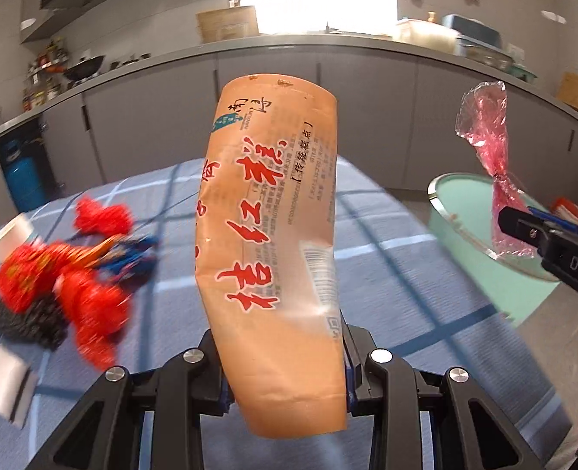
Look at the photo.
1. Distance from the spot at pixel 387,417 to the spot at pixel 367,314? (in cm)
roughly 13.6 centimetres
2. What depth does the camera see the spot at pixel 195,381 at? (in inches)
roughly 2.7 inches
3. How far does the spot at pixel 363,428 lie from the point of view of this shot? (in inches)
roughly 4.5 inches
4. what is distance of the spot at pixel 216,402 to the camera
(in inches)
roughly 2.5 inches
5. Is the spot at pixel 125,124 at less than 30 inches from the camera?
no
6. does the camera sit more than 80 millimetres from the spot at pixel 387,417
no
